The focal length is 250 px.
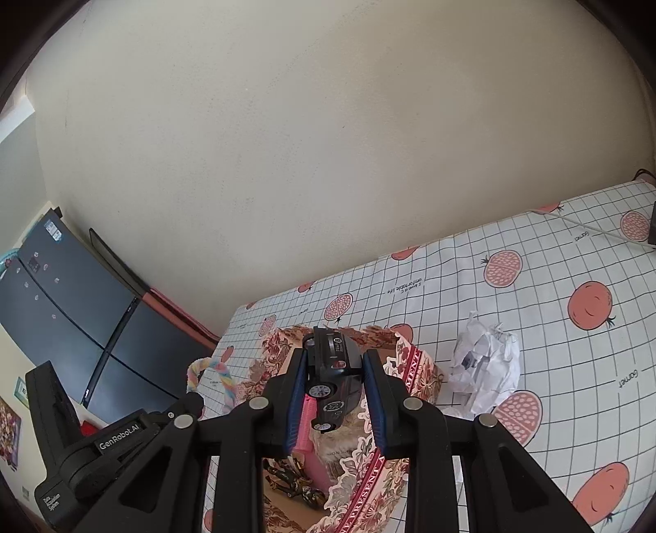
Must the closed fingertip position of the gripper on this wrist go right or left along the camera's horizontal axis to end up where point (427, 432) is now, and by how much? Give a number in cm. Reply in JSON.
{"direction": "right", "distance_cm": 2.7}

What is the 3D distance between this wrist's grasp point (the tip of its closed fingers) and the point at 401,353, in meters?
0.11

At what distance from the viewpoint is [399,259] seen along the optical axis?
18.56 inches

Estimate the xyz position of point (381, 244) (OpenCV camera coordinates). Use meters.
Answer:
(0.111, -0.103, 0.568)

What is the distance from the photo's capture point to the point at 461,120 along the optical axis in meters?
0.30

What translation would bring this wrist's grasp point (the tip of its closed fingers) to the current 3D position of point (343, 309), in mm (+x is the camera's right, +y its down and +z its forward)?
(21, 2, 365)

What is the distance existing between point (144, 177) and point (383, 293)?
830 mm

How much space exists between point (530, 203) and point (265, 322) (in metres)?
0.71

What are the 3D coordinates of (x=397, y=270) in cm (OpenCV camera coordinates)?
(12.1, -3.6, 45.7)

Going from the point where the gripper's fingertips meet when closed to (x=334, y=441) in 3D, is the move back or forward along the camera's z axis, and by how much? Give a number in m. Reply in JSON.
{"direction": "forward", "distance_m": 0.130}

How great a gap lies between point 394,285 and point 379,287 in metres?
0.03

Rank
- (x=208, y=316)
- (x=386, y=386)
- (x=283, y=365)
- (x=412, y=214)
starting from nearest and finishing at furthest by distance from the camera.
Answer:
(x=386, y=386)
(x=283, y=365)
(x=412, y=214)
(x=208, y=316)

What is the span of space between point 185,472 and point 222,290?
1082 millimetres

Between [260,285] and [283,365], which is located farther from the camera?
[260,285]

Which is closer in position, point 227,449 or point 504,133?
point 227,449

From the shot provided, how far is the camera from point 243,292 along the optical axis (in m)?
0.97

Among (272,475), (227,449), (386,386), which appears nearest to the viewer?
(227,449)

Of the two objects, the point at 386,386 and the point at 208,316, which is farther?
the point at 208,316

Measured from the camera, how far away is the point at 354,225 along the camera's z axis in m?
0.55

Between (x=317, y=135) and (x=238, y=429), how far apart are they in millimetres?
471

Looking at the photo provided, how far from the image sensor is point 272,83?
1.091ft

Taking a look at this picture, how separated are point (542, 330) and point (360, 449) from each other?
23.7 centimetres

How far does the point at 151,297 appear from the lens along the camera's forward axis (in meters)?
1.33

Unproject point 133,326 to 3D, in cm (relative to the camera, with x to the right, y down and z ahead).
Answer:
(-120.6, 22.6, 116.1)

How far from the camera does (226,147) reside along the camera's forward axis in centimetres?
46.8

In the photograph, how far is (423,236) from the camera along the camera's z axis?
50.9cm

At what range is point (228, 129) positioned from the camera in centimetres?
43.0
